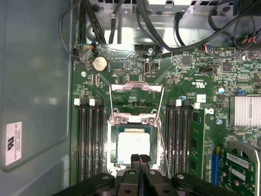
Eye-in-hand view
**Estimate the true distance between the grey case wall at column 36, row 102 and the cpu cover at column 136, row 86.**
Straight line: 12.2 cm.

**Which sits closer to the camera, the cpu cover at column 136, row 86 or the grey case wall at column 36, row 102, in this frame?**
That would be the grey case wall.

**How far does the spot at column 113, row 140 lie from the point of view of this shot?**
Looks like 22.7 cm.

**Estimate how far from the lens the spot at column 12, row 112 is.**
That's 12.0 cm.

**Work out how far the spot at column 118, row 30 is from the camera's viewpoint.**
Around 24.7 cm.

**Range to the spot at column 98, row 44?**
23.2 cm.

